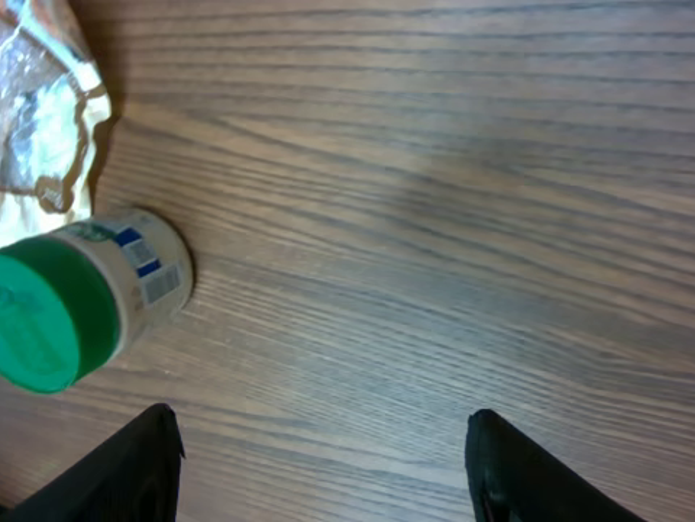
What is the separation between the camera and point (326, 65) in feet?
0.67

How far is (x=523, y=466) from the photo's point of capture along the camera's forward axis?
0.07 metres

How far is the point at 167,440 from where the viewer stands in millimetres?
85

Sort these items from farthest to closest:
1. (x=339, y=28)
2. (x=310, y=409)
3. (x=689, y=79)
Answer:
1. (x=310, y=409)
2. (x=339, y=28)
3. (x=689, y=79)

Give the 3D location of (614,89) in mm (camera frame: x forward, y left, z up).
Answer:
(176, -99, 64)

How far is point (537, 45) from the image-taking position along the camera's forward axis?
17.8 centimetres

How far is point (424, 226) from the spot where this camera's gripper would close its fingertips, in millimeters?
134

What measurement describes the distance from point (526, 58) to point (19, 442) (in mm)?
443

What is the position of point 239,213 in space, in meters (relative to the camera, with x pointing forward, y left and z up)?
(0.239, 0.055, 0.024)

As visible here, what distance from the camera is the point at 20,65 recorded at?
0.22m

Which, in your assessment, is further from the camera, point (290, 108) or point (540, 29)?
point (290, 108)

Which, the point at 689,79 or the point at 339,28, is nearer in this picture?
the point at 689,79

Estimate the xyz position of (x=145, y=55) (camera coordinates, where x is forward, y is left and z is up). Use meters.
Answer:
(0.225, 0.099, 0.100)

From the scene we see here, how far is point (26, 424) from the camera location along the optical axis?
356 mm

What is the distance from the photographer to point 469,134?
0.641 ft

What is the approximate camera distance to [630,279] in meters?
0.20

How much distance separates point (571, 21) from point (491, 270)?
0.10m

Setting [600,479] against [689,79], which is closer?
[689,79]

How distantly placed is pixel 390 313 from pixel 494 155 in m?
0.09

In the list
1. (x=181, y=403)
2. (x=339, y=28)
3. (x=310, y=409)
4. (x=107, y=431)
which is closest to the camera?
(x=339, y=28)

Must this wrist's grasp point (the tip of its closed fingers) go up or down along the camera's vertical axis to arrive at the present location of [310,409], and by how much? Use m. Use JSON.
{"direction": "down", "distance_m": 0.050}

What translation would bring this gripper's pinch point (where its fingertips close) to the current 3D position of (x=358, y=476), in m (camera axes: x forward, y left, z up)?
(0.179, -0.009, -0.091)

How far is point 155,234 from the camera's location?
23.6 centimetres

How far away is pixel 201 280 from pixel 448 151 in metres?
0.15

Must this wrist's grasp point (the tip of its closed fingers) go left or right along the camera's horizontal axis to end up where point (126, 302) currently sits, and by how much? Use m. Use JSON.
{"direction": "left", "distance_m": 0.096}

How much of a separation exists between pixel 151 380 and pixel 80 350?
121mm

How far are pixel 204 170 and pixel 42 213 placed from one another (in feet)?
0.33
